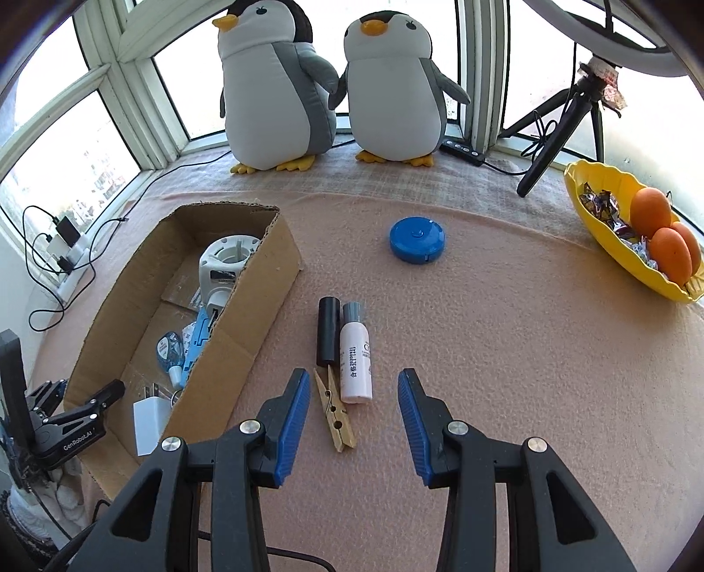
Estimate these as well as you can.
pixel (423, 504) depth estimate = 13.3 centimetres
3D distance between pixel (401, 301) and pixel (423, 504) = 15.0 centimetres
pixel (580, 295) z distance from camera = 18.6 centimetres
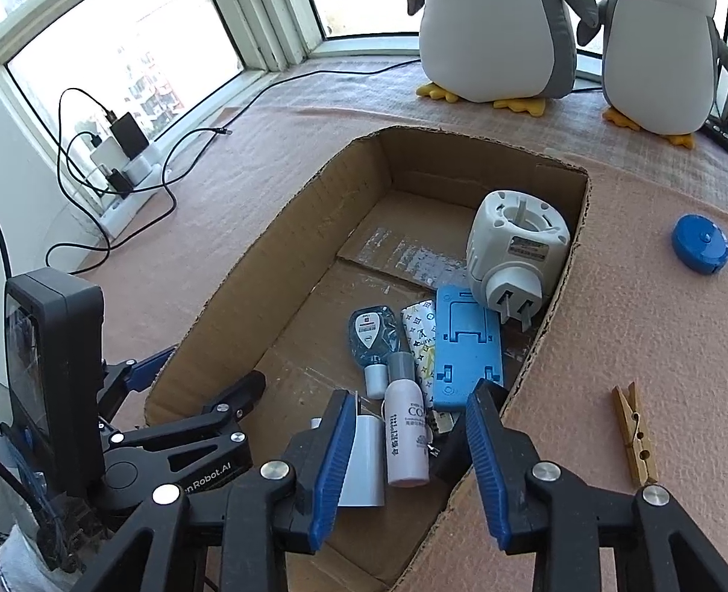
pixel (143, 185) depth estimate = 44.7 centimetres
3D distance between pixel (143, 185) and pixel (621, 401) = 57.6 centimetres
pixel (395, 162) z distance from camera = 27.9 centimetres
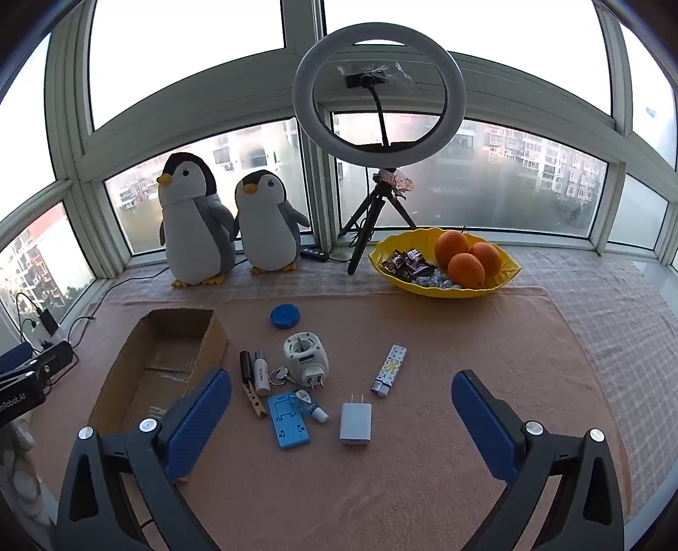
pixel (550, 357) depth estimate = 31.6 centimetres
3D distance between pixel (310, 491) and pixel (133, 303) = 59.3 centimetres
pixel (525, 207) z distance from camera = 55.4 centimetres
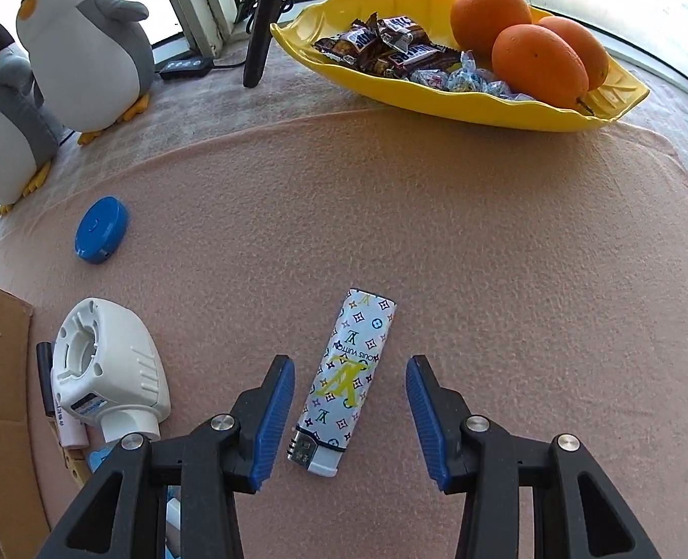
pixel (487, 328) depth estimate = 13.4 centimetres
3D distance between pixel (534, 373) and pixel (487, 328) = 3.3 centimetres
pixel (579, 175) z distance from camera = 16.0 centimetres
